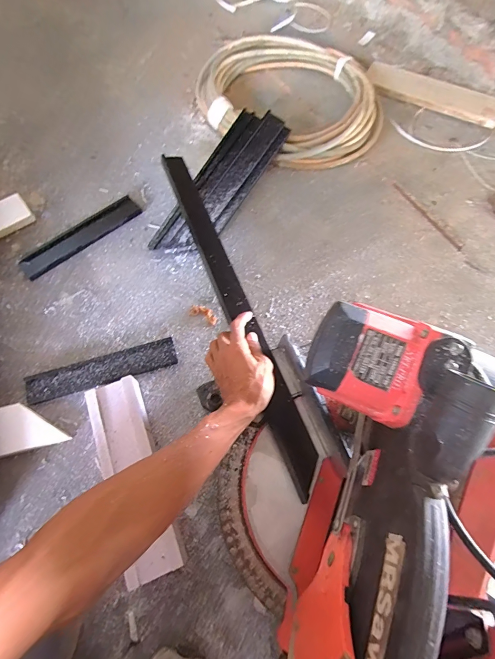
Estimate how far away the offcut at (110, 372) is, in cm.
59.1
